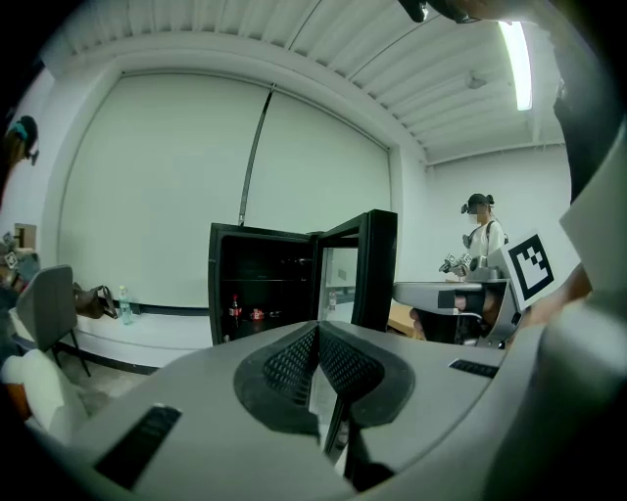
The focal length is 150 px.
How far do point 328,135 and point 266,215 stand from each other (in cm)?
114.6

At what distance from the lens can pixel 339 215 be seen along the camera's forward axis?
4.801 ft

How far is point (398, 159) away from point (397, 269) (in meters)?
1.589

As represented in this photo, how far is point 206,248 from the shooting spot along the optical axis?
900 millimetres

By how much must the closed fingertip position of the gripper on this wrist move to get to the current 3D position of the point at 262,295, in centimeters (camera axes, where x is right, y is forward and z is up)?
(-27.8, 60.5, -17.8)

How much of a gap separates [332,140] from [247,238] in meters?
1.578

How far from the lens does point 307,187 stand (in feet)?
4.221

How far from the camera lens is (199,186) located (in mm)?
849

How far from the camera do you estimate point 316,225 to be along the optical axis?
134.8cm

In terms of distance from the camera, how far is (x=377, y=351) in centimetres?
6.4

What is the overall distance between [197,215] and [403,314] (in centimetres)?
191.0

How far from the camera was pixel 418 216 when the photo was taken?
198.8cm

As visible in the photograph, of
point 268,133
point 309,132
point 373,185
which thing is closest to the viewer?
point 268,133

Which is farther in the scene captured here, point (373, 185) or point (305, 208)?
point (373, 185)

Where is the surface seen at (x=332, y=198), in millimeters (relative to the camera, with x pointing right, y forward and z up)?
(177, 1421, 517)

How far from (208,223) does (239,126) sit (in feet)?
2.796

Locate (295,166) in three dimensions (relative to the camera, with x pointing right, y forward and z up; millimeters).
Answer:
(-175, 1222, 750)

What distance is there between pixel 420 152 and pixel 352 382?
3.282 m

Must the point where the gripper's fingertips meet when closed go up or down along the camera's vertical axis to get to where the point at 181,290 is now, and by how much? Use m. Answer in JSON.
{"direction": "down", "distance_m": 0.229}

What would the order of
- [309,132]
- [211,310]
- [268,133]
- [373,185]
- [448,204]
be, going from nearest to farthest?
1. [211,310]
2. [268,133]
3. [309,132]
4. [373,185]
5. [448,204]

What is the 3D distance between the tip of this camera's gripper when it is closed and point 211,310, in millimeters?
440

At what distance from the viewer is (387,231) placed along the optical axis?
0.155 metres

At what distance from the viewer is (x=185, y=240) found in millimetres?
824

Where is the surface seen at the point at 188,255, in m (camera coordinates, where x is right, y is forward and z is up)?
(-0.870, 0.838, -0.042)

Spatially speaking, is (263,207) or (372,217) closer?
(372,217)

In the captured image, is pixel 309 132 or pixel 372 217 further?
pixel 309 132

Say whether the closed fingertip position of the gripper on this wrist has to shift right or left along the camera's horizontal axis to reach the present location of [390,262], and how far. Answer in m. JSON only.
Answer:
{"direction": "right", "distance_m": 0.077}
